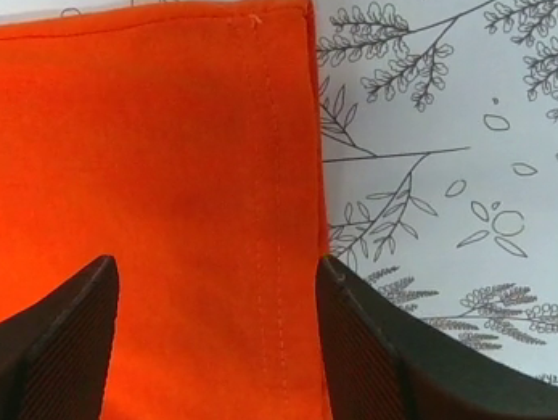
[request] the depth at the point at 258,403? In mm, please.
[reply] I'd estimate 213 mm.
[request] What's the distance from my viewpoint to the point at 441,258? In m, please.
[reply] About 0.187 m from the camera.
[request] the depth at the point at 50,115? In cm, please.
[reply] Estimated at 18.2 cm.
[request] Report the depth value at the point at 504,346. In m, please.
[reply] About 0.195 m.
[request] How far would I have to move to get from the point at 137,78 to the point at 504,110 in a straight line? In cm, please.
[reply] Looks like 9.9 cm.
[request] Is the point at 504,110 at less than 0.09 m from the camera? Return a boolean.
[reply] false
